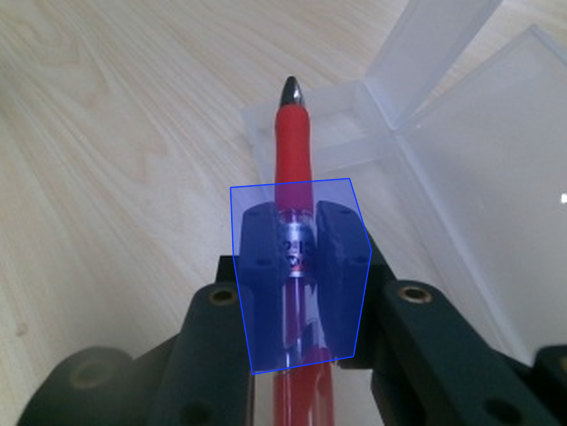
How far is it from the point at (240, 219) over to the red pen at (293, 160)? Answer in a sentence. That's roughly 0.093 metres.
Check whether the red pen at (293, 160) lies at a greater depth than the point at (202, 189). Nope
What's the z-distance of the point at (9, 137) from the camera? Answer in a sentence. It's about 0.241 metres away.
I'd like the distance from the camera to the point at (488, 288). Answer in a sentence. I'd say 0.178 metres.
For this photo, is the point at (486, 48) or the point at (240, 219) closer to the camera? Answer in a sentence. The point at (240, 219) is closest.
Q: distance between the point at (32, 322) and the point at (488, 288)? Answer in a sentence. That's roughly 0.213 metres.
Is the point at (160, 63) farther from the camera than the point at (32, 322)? Yep
